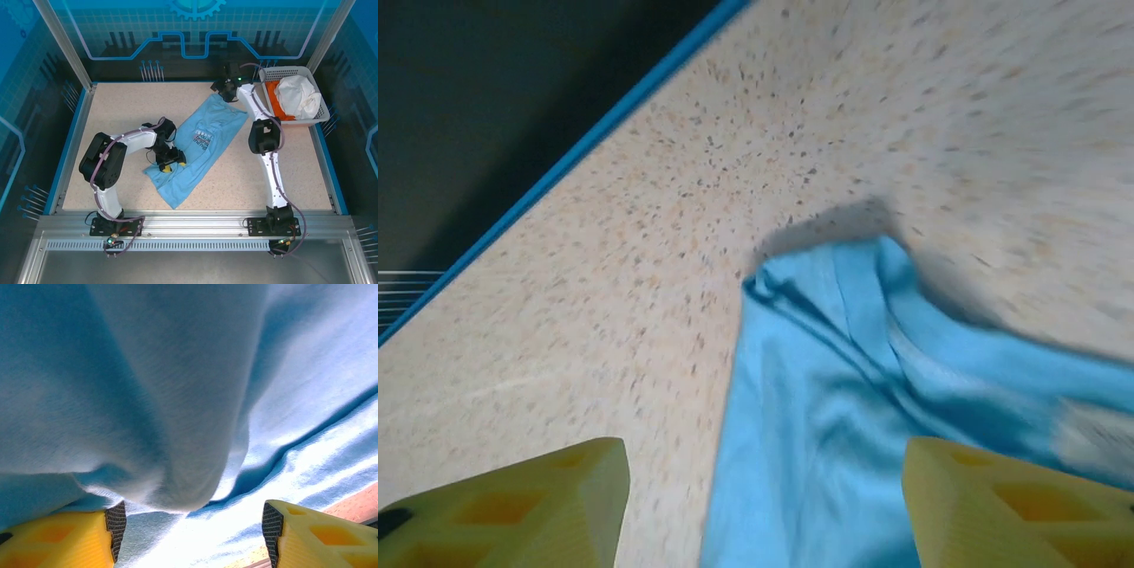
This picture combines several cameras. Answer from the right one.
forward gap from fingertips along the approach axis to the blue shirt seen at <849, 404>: 6.7 cm.
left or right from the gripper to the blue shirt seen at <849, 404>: Right.
